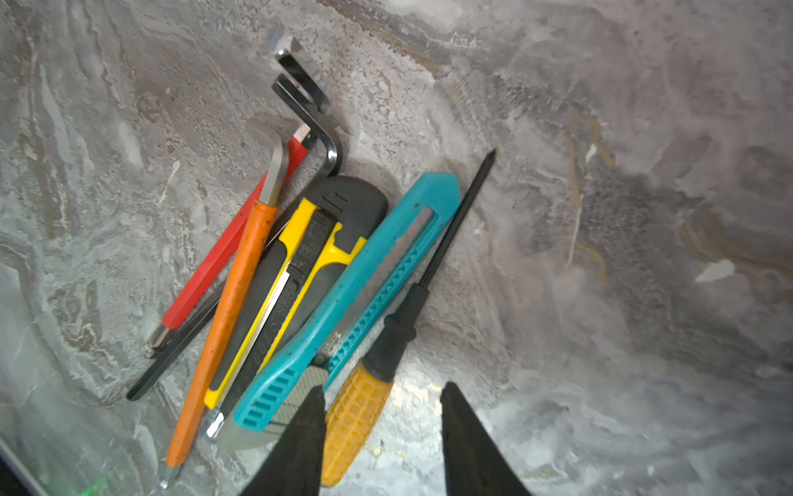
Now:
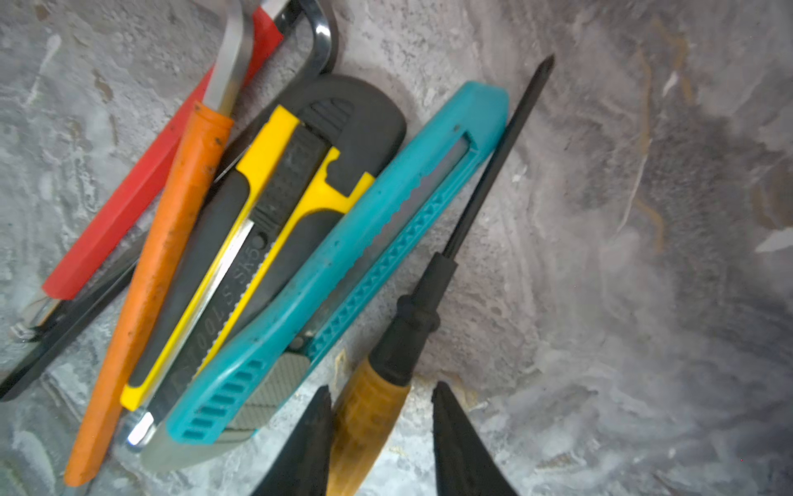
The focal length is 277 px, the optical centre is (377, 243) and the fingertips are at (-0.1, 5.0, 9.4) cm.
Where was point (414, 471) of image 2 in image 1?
[416, 473]
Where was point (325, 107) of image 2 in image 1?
[332, 197]
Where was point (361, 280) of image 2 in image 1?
[363, 312]
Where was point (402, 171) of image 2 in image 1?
[381, 236]
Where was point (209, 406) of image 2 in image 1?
[260, 402]
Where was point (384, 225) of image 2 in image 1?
[374, 272]
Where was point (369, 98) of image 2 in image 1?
[360, 188]
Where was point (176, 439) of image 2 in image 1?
[238, 424]
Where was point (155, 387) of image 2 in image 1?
[225, 392]
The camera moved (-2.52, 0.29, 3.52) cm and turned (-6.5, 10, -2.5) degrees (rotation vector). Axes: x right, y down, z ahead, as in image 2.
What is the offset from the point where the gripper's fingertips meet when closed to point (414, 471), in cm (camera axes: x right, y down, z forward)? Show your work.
Same point in image 1: (416, 473)
Lens distortion: small
With the camera's turn undone = (416, 473) rotated by (6.5, -10, 2.5) degrees = (358, 423)
Disparity in x = 358 - 414 = -56 px
Pixels from centre = 358 - 377 = -19 px
Depth = (focal length * move right - pixels from centre * move ahead) / disparity = (277 * (-2.52) - (-19) * 3.52) / (-56) = (-698.04 - (-66.88)) / (-56) = -631.16 / (-56) = 11.3 cm
Right of the camera: about 1.5 cm
Down from the camera: about 8.7 cm
Offset = (right, down, depth) - fingertips = (1.5, 8.7, 11.3) - (-0.1, 5.0, 9.4) = (1.6, 3.7, 1.9) cm
Between the fingers? no
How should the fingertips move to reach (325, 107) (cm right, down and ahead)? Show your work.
Same point in image 1: (332, 197)
Lens distortion: small, but non-square pixels can throw off triangulation
Estimated depth: about 8.4 cm
Right of the camera: about -1.6 cm
Down from the camera: about -3.8 cm
Offset = (right, down, depth) - fingertips = (-1.6, -3.8, 8.4) - (-0.1, 5.0, 9.4) = (-1.5, -8.8, -1.0) cm
Between the fingers? no
